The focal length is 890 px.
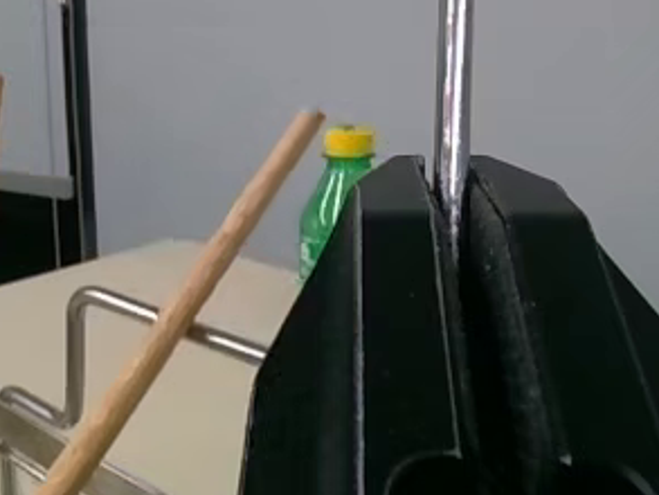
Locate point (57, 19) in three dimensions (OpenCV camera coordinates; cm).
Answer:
(-31.5, -26.4, 99.9)

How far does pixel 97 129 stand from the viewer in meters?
1.037

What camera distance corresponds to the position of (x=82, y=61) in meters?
1.019

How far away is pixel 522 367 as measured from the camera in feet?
0.214

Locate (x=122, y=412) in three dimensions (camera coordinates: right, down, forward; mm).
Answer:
(-43, 34, 191)

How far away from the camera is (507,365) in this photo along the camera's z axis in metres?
0.068

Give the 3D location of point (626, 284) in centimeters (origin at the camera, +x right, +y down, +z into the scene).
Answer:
(2.3, 0.3, 7.0)

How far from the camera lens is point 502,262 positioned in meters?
0.073

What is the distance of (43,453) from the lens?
0.762ft

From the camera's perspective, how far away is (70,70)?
101.6 centimetres

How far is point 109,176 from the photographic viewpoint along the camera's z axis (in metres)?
1.045

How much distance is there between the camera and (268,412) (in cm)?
6.5
